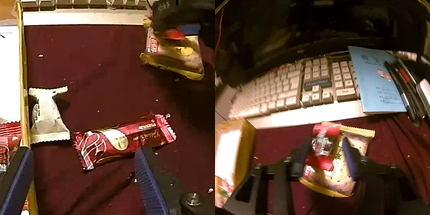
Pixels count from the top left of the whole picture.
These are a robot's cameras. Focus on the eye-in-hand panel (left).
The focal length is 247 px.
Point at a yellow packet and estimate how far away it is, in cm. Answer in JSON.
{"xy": [175, 54], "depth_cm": 25.8}
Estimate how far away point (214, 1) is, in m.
0.134
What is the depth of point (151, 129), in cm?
20.1
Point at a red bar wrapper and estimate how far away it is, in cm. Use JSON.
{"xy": [124, 142], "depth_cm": 18.7}
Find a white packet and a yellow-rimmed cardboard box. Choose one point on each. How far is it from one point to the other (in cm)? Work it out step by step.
White packet: at (48, 114), depth ≈ 18.8 cm
Yellow-rimmed cardboard box: at (20, 50), depth ≈ 20.3 cm
Offset across the image ≈ 5.8 cm
Depth offset = 20.3 - 18.8 = 1.5 cm
Distance = sqrt(offset across the image^2 + depth offset^2) = sqrt(5.8^2 + 1.5^2) = 6.0 cm
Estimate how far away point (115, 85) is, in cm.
24.4
